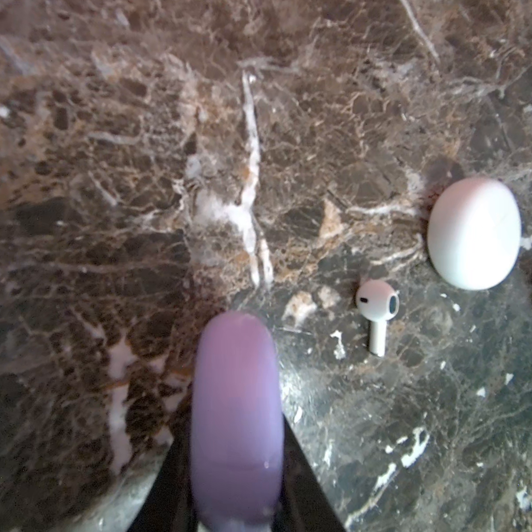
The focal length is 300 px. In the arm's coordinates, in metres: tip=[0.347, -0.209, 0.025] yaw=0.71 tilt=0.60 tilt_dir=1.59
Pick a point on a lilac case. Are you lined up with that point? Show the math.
Lilac case: at (235, 391)
Going straight down, the gripper lands at: (229, 429)
Offset right in the picture ≈ -0.006 m (as if seen from straight overhead; perspective puts the point's pixel right of the landing spot)
Offset up in the picture ≈ 0.020 m
Picture right, in the arm's axes = (cos(yaw), sin(yaw)) = (cos(0.71), sin(0.71)) = (0.758, 0.652)
Picture up, in the arm's axes = (-sin(yaw), cos(yaw)) = (-0.652, 0.758)
Move = offset right * picture right + offset up * picture up = -0.006 * (0.758, 0.652) + 0.020 * (-0.652, 0.758) = (-0.018, 0.011) m
Goal = tip + move = (0.347, -0.209) + (-0.018, 0.011) = (0.329, -0.198) m
Length of the move = sqrt((-0.018)^2 + 0.011^2) = 0.021 m
Lined up (within 0.02 m)? 0.021 >= 0.02, so no
